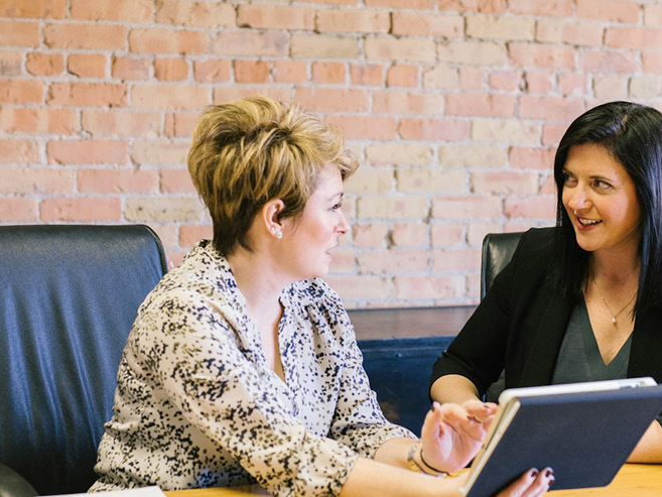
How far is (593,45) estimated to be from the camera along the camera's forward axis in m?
2.89

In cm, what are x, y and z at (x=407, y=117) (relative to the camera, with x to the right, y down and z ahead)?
(22, -37, 277)

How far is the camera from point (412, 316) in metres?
2.70

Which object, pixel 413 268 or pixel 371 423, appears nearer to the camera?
pixel 371 423

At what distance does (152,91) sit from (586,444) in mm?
1756

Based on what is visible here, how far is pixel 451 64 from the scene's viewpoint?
2.79 m

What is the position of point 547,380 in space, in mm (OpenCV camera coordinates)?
(404, 246, 1809)

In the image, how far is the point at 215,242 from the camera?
4.81ft

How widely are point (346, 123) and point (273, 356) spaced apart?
1329 millimetres

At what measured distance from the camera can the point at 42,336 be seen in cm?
175

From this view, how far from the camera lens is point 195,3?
8.52 ft

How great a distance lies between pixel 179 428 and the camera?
1386 mm

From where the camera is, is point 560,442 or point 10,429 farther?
point 10,429

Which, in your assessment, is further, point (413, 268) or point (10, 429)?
point (413, 268)

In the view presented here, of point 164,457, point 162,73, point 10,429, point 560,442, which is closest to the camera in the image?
point 560,442

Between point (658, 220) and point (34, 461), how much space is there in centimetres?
117

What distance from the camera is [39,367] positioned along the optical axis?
1.74m

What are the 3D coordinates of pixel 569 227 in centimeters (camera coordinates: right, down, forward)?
(46, -4, 185)

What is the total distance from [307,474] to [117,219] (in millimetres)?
1534

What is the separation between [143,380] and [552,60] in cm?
187

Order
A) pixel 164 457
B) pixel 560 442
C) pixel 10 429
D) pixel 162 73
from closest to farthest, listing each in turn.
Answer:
pixel 560 442
pixel 164 457
pixel 10 429
pixel 162 73

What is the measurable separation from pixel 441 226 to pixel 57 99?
1.11 metres

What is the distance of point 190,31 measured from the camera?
8.53ft
